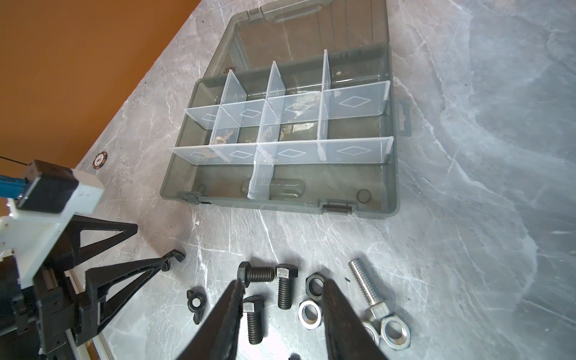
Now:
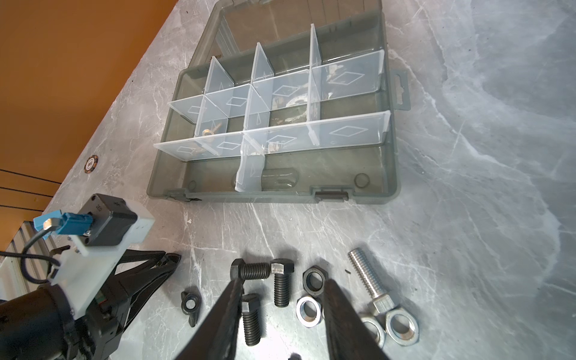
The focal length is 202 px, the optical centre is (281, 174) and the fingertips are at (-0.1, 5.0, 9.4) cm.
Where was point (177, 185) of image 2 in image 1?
[186, 187]
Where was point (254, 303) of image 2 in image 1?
[258, 304]
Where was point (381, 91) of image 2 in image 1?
[385, 115]
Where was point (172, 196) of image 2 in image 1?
[184, 198]
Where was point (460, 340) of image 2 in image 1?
[447, 347]
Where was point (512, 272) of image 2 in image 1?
[495, 288]
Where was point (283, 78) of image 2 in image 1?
[296, 97]
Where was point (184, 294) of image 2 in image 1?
[190, 293]
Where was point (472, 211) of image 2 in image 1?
[462, 231]
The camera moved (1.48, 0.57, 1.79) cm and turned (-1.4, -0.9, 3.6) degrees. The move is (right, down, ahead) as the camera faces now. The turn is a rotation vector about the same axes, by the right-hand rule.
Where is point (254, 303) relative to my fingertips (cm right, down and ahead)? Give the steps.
Match in image 1: (258, 304)
Lens distortion: small
Corrected for the turn = (258, 304) rotated by (1.4, 0.9, -3.6) degrees = (269, 298)
Parallax in x = 269 - 254 = 15 px
Pixels from centre = 269 - 281 = -12 px
Depth = (focal length × move right - pixels from centre × move ahead) / parallax = (202 × 1.48 - (-12) × 1.79) / 15 = (298.96 - (-21.48)) / 15 = 320.44 / 15 = 21.4 cm
Right of the camera ≈ -2.9 cm
Down from the camera ≈ 12.9 cm
Offset = (right, down, depth) - fingertips = (-2.9, 12.9, 21.4) - (-0.1, 5.0, 9.4) = (-2.8, 7.9, 12.0) cm
Between the fingers? no
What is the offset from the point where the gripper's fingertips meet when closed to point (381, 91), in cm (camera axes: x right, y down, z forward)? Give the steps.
Match in image 1: (385, 115)
Lens distortion: small
Corrected for the turn = (385, 115) rotated by (1.4, 0.9, -3.6) degrees = (386, 102)
Parallax in y = 102 - 91 = 11 px
Pixels from centre = 102 - 174 = -72 px
Depth = (focal length × move down - pixels from centre × move ahead) / parallax = (202 × 0.57 - (-72) × 1.79) / 11 = (115.14 - (-128.88)) / 11 = 244.02 / 11 = 22.2 cm
Right of the camera ≈ 11.1 cm
Down from the camera ≈ -8.6 cm
Offset = (right, down, depth) - fingertips = (11.1, -8.6, 22.2) - (-0.1, 5.0, 9.4) = (11.2, -13.6, 12.8) cm
Between the fingers? no
